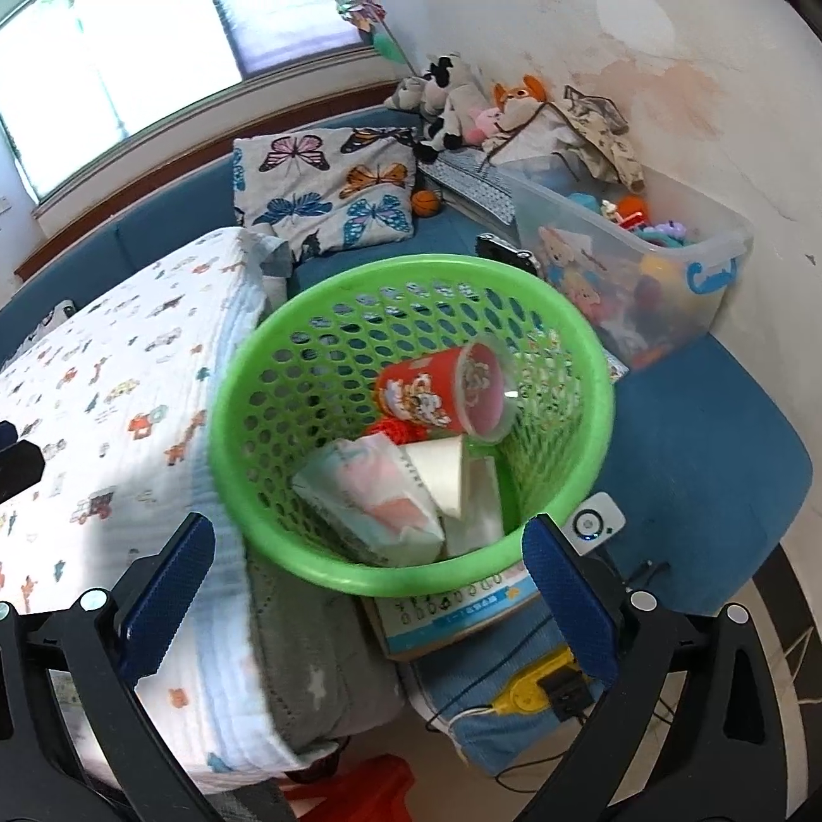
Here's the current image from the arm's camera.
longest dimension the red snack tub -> 11.7 cm.
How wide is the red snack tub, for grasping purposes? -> 7.0 cm.
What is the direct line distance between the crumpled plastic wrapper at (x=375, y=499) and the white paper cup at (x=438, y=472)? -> 5.4 cm.
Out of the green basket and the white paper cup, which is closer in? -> The green basket.
